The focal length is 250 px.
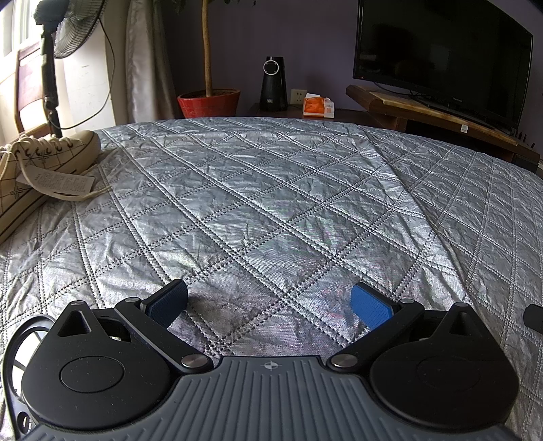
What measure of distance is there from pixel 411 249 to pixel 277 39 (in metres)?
1.280

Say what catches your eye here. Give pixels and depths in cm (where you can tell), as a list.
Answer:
- red plant pot (209, 102): 84.9 cm
- orange tissue box (317, 107): 97.3 cm
- fan (58, 51)
- black speaker (273, 85): 97.7 cm
- bedspread (272, 190): 25.5 cm
- TV (441, 51): 72.5 cm

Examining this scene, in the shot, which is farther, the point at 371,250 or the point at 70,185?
the point at 70,185

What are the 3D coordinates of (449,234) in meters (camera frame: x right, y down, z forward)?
(0.177, 0.007, 0.207)

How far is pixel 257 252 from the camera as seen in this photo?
187 millimetres

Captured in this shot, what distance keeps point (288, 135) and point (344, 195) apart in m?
0.171

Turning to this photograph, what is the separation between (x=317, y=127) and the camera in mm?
425

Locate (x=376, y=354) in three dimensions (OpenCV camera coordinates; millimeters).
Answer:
(31, 37, 63)

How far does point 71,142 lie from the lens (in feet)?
0.929

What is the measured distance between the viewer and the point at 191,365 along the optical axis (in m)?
0.061

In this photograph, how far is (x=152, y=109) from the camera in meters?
0.909

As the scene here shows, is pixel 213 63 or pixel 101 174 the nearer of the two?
pixel 101 174

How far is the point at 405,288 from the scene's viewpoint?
16.0 cm

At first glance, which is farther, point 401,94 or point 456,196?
point 401,94

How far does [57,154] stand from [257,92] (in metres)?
1.138

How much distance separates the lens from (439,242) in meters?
0.192

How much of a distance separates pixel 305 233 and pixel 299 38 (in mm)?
1261

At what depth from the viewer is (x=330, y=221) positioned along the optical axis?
0.217 meters
